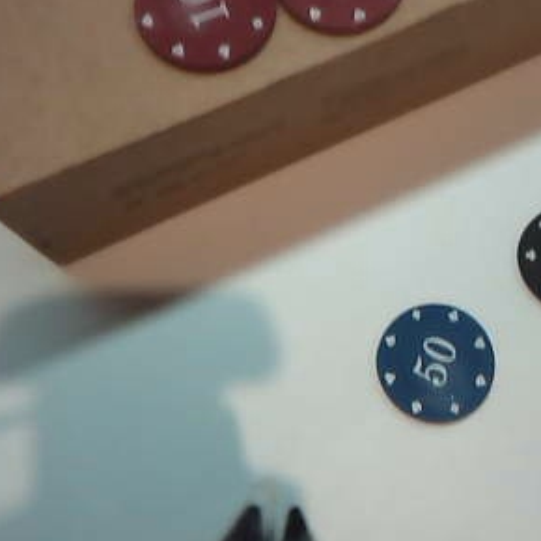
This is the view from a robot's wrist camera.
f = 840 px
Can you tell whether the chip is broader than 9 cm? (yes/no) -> No
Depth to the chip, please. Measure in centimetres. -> 27.7
